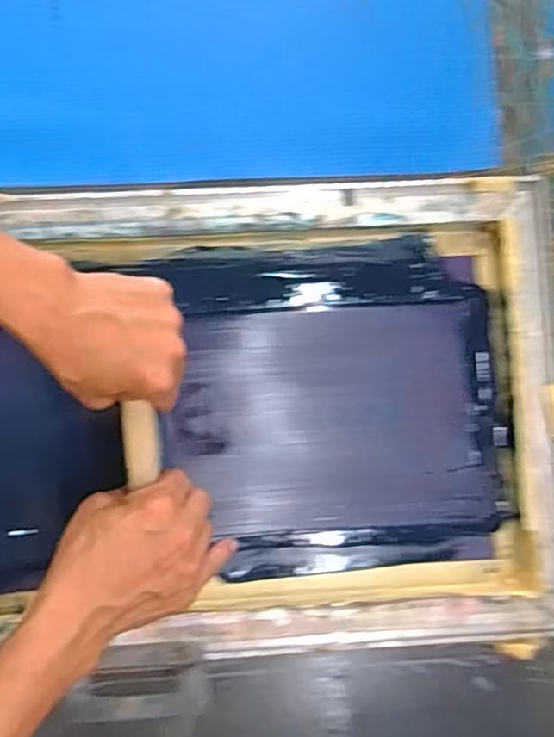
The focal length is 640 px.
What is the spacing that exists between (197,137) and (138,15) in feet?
0.39

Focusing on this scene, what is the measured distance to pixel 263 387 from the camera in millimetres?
558

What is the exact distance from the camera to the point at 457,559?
56.7 centimetres

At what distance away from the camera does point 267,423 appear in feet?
1.83

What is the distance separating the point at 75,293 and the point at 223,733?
0.39m

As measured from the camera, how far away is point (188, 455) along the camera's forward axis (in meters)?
0.55

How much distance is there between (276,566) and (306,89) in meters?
0.42

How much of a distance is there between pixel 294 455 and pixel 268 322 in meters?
0.12

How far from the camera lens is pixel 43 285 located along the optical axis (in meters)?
0.38

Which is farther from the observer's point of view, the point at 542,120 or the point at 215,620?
the point at 542,120

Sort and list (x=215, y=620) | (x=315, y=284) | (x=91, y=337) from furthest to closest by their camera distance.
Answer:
(x=315, y=284) → (x=215, y=620) → (x=91, y=337)

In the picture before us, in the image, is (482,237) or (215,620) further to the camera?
(482,237)

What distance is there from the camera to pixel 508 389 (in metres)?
0.56

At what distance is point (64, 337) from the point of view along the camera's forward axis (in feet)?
1.26

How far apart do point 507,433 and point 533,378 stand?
0.178 feet

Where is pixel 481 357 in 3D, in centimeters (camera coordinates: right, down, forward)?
(17.8, -0.9, 58.0)

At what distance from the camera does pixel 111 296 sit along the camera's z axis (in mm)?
404

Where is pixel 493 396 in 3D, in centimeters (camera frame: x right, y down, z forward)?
(18.8, 2.5, 57.7)

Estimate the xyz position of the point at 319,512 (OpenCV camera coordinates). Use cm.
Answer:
(3.5, 12.5, 55.6)

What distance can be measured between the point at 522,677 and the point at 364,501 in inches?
7.95

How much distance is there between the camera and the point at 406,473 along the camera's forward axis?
1.856 feet

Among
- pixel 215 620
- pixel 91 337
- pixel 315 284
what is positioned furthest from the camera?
pixel 315 284

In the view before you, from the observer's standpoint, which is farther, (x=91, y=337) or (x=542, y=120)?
(x=542, y=120)
